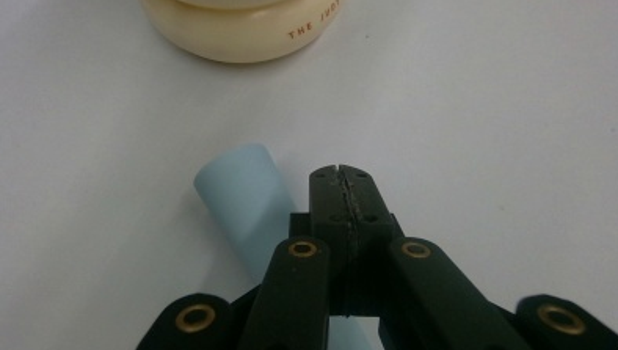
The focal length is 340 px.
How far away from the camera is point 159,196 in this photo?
5.65 inches

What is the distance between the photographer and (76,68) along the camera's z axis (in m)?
0.165

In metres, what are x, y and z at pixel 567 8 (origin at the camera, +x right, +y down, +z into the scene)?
(0.143, -0.092, 0.188)

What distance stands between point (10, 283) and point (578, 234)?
23.1cm

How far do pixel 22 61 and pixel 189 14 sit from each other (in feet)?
0.318

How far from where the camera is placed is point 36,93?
0.160m

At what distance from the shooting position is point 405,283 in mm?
62

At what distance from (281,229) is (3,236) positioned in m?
0.119

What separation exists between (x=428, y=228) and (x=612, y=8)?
0.171m

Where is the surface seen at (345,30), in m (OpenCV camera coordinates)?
(0.019, -0.075, 0.177)

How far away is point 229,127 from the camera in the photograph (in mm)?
156

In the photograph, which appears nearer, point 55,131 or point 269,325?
point 269,325

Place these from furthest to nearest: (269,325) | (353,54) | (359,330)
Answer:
(353,54) → (359,330) → (269,325)

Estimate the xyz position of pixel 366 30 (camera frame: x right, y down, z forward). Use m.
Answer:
(0.030, -0.076, 0.178)

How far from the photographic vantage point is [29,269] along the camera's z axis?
0.132m

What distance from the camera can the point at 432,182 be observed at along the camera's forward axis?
5.90 inches

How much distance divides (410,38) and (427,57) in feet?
0.046

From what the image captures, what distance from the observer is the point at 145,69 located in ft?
0.543

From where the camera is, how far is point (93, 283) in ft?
0.430

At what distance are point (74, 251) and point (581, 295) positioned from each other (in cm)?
20.3

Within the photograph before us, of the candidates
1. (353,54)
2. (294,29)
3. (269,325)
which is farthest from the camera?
(353,54)

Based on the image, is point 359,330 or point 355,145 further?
point 355,145

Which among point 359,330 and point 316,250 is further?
point 359,330
